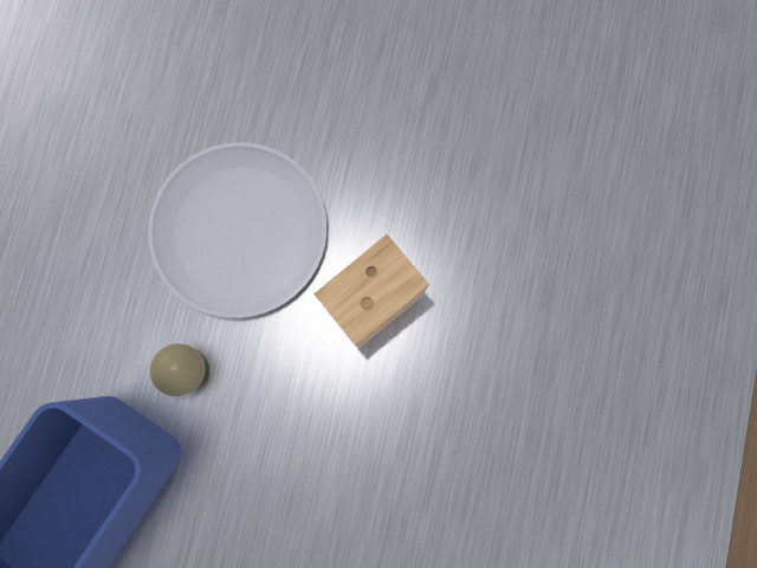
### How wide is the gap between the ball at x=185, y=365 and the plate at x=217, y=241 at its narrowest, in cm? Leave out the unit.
2.6

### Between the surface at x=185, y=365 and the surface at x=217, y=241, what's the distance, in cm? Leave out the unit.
9.9

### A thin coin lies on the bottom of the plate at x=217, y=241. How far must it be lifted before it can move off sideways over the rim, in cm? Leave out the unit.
1.0

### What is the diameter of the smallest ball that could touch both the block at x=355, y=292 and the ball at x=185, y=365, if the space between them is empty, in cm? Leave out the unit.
9.4

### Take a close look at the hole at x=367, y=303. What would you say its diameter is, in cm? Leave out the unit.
0.9

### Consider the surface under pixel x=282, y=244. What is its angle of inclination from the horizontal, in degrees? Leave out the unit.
0

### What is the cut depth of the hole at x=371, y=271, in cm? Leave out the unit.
0.6

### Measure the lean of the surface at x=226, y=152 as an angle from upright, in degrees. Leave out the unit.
48

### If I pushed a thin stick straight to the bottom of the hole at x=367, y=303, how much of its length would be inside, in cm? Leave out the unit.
0.5

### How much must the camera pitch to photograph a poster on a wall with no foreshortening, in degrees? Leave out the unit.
83

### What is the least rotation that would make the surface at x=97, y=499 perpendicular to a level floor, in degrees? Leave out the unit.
90

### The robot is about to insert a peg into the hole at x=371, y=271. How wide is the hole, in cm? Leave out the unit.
0.7

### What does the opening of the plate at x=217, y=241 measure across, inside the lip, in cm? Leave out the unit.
12.7

